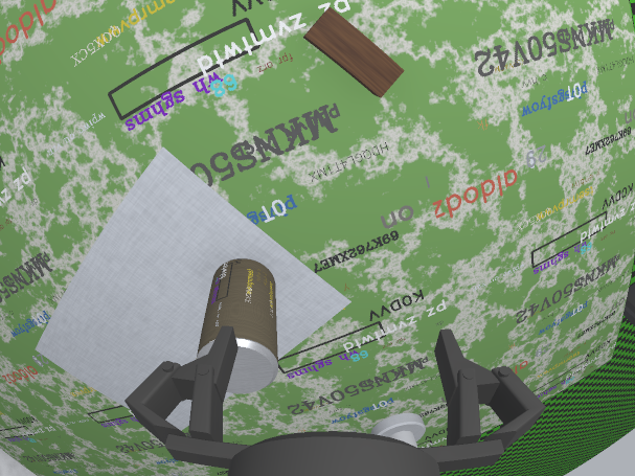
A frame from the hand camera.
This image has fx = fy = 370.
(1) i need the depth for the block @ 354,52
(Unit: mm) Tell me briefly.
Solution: The distance from the camera to the block @ 354,52 is 262 mm.
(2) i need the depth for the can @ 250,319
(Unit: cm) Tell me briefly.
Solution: Looking through the camera, the can @ 250,319 is about 28.3 cm away.
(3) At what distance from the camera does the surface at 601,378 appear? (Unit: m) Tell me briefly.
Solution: Along the camera's viewing axis, the surface at 601,378 is 1.876 m out.
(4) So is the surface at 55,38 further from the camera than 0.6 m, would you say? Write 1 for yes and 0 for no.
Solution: 0
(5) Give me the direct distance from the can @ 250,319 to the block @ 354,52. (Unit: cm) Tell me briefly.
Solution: The real-world distance between the can @ 250,319 and the block @ 354,52 is approximately 22.6 cm.
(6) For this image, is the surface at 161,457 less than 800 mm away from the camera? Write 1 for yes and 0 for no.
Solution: 1
